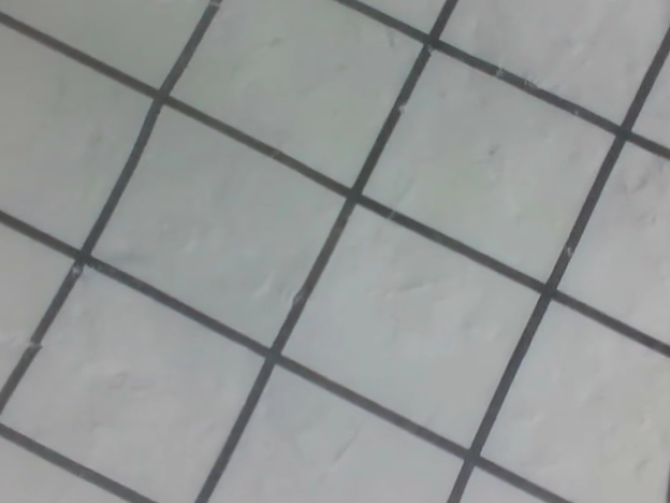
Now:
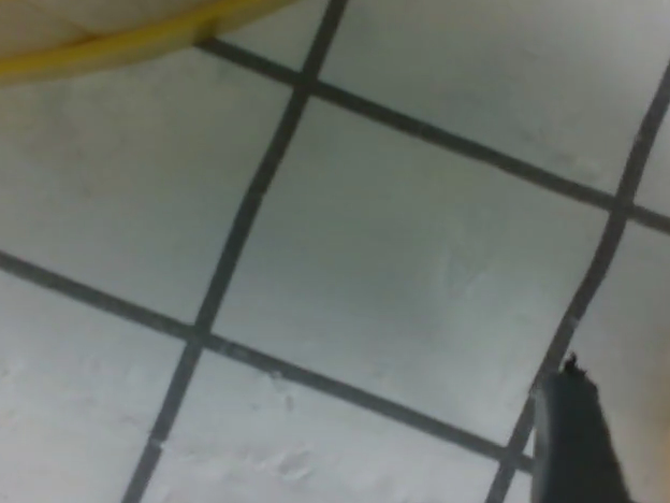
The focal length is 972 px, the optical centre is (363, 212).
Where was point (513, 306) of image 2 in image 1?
out of view
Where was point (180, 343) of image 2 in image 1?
out of view
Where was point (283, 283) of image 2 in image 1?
out of view
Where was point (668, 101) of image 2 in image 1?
out of view
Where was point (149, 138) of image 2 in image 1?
out of view
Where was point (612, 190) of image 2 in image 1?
out of view
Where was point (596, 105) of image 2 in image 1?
out of view
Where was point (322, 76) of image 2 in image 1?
out of view
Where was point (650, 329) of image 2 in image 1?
out of view
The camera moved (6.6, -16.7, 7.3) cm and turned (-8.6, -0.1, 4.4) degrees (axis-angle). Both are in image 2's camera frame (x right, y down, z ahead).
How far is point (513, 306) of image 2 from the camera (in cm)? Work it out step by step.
Match in image 1: out of view, so can't triangulate
Depth ≈ 14.2 cm
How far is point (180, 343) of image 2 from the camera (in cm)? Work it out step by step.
Match in image 1: out of view, so can't triangulate
Depth ≈ 14.2 cm
